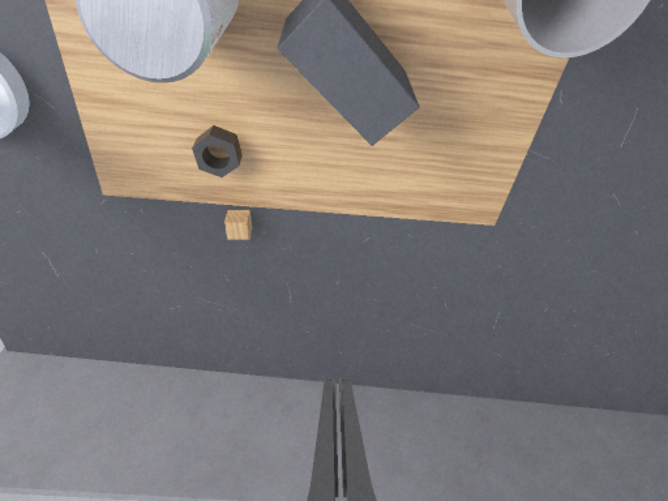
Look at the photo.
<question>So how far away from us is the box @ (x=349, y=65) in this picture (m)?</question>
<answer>about 0.286 m</answer>
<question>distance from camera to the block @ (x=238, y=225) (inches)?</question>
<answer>about 17.5 in</answer>
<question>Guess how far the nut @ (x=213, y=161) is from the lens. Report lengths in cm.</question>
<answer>about 41.0 cm</answer>
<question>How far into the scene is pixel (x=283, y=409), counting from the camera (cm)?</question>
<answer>about 64.8 cm</answer>
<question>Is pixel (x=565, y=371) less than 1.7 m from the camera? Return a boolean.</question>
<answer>true</answer>
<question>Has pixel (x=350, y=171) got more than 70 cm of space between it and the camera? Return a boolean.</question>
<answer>false</answer>
